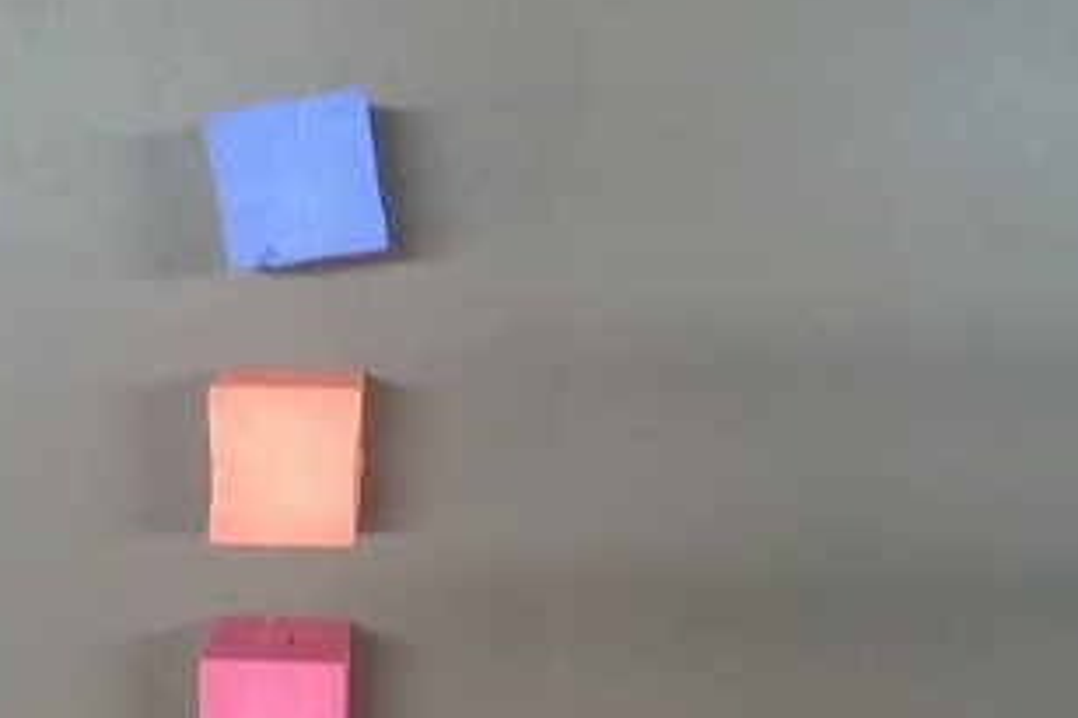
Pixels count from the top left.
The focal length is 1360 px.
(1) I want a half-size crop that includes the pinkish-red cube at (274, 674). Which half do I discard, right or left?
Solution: right
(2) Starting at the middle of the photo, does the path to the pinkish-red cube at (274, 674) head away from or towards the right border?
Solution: away from
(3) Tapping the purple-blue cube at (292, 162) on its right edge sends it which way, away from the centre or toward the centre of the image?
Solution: away from the centre
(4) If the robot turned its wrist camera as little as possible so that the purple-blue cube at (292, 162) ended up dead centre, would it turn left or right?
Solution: left
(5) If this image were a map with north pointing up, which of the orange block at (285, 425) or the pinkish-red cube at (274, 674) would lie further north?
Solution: the orange block
